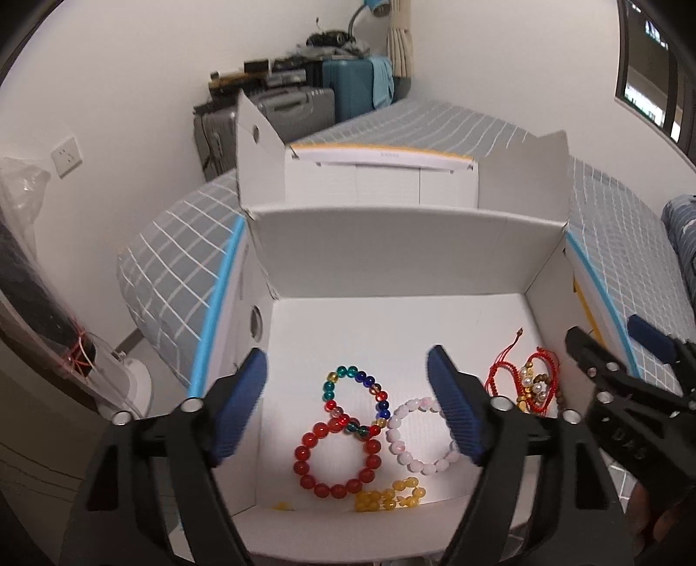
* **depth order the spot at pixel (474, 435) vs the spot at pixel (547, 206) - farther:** the spot at pixel (547, 206)
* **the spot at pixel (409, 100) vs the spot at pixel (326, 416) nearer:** the spot at pixel (326, 416)
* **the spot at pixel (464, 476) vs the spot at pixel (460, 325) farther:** the spot at pixel (460, 325)
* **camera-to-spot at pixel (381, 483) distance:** 181 millimeters
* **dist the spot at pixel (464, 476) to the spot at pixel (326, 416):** 143 millimeters
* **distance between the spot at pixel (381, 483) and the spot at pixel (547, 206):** 351 millimeters
